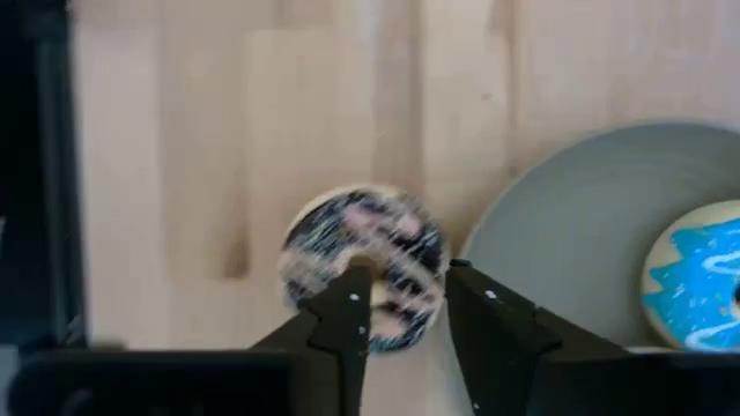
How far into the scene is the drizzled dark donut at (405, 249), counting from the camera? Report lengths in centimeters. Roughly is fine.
About 17 cm

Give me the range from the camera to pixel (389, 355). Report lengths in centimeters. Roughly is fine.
About 20 cm

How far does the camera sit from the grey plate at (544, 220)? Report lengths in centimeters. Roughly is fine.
About 19 cm

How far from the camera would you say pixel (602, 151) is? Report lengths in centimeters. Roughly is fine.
About 18 cm

